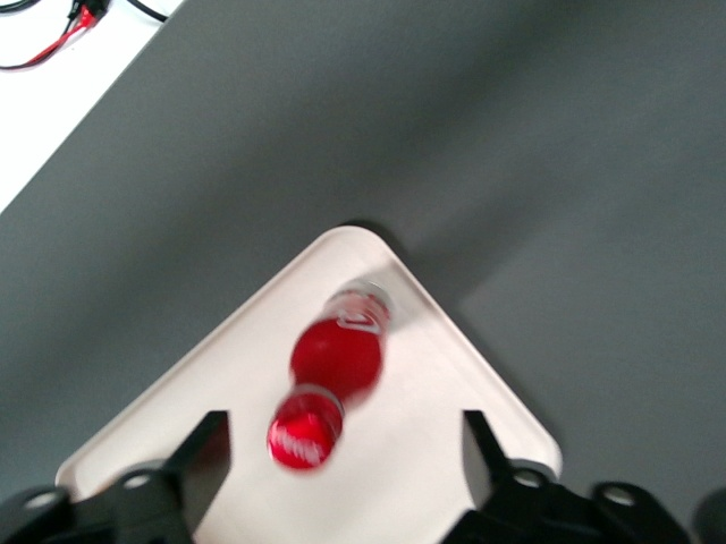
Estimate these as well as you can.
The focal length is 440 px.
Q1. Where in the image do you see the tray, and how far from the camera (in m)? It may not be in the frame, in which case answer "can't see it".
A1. column 499, row 391, 0.343m

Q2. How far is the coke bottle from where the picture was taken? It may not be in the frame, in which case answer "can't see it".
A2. Approx. 0.206m

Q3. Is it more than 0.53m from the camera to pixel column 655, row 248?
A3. No

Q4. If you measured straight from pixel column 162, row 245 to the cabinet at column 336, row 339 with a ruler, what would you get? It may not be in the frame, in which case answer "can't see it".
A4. can't see it

